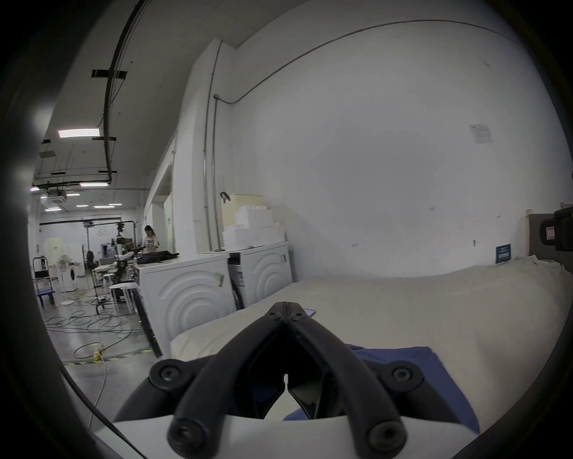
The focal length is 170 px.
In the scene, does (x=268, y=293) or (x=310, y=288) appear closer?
(x=310, y=288)

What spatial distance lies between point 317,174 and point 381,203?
2.042 ft

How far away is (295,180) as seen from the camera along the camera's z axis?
1.622 meters

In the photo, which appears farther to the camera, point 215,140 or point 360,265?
point 215,140

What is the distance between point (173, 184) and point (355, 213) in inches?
99.85

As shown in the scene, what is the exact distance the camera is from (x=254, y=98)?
1934 mm

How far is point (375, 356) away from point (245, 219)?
3.928 ft

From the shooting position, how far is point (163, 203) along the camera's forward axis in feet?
12.666

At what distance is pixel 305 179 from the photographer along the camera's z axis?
155.4 centimetres

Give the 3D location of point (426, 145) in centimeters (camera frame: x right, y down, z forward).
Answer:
(104.2, -63.3, 87.6)

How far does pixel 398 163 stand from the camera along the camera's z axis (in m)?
1.037

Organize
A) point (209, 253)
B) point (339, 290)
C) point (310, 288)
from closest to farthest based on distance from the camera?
point (339, 290), point (310, 288), point (209, 253)

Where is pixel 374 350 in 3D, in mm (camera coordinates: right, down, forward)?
(282, 388, 407)

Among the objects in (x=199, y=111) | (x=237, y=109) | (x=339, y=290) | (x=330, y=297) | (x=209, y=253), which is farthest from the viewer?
(x=237, y=109)

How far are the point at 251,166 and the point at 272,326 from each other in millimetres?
2136

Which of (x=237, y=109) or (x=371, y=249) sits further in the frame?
(x=237, y=109)

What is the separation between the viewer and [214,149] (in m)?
1.973

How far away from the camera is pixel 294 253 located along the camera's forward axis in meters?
1.682

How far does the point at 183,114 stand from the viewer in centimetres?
210.3

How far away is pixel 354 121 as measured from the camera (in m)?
1.195

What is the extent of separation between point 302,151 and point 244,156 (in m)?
0.916

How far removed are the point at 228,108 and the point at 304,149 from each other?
1.781 metres

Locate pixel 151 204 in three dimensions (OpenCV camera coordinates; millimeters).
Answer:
(-3920, -743, 3824)
